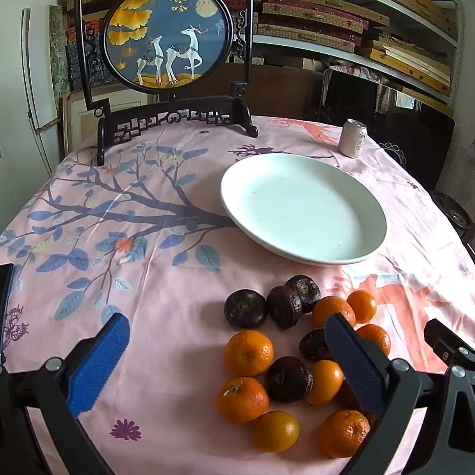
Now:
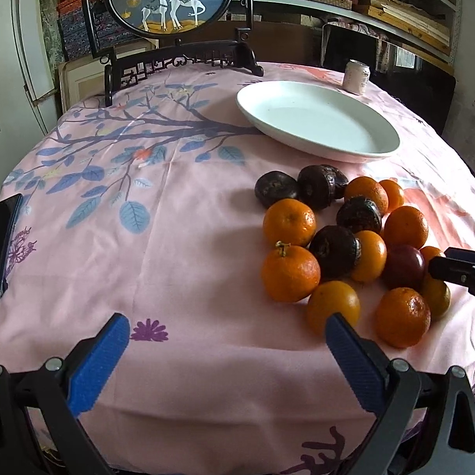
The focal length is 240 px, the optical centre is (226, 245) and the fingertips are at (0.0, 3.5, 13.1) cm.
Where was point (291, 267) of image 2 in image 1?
[240, 402]
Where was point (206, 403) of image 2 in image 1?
out of view
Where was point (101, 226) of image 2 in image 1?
[85, 327]
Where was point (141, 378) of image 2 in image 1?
[119, 465]
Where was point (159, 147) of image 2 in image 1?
[140, 239]
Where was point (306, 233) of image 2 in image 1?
[261, 367]
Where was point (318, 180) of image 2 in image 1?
[284, 306]
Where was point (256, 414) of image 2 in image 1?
out of view
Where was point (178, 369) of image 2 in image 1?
[146, 464]
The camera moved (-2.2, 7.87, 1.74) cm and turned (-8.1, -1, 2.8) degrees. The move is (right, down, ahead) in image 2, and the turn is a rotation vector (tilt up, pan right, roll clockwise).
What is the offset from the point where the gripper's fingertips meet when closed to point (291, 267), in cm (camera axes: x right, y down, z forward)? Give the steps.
Same point in image 1: (240, 402)
Lens distortion: too large to triangulate
Estimated depth ≈ 14.4 cm
Right of the camera ≈ 4.1 cm
Down from the camera ≈ 1.3 cm
Offset = (right, down, depth) − fingertips = (4.1, 1.3, 14.4) − (0.0, 3.5, 13.1) = (4.1, -2.2, 1.3) cm
Between the fingers? no
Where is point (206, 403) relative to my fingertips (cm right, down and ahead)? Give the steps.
Same point in image 1: out of view, so can't triangulate
Estimated depth ≈ 11.7 cm
Right of the camera ≈ -1.1 cm
Down from the camera ≈ 9.1 cm
Offset = (right, down, depth) − fingertips = (-1.1, 9.1, 11.7) − (0.0, 3.5, 13.1) = (-1.1, 5.6, -1.4) cm
Between the fingers? no
